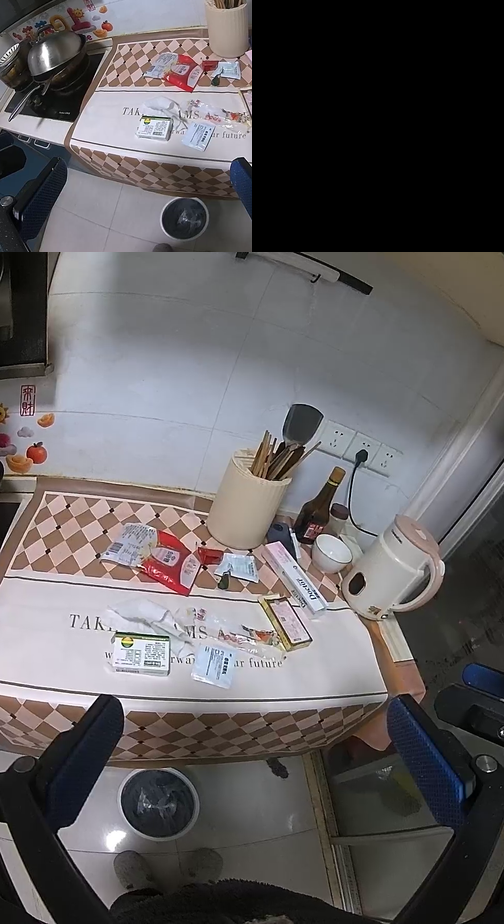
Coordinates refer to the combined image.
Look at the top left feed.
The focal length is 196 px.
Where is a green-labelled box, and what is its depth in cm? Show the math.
Pixel: (154, 128)
Edge pixels: (153, 139), (156, 116)
Apparent size = √((156 − 153)² + (139 − 116)²) = 23 px
Real size ≈ 7.5 cm
Distance from the camera = focal length × real size ÷ apparent size = 196 × 7.5 ÷ 23 = 63.9 cm
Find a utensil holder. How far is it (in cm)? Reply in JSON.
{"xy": [227, 32], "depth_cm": 60.0}
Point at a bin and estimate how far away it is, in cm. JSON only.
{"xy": [184, 218], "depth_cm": 101.7}
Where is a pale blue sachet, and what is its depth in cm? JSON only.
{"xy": [197, 136], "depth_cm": 53.9}
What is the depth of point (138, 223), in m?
1.137
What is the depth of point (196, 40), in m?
0.800
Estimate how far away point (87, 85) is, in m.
0.855
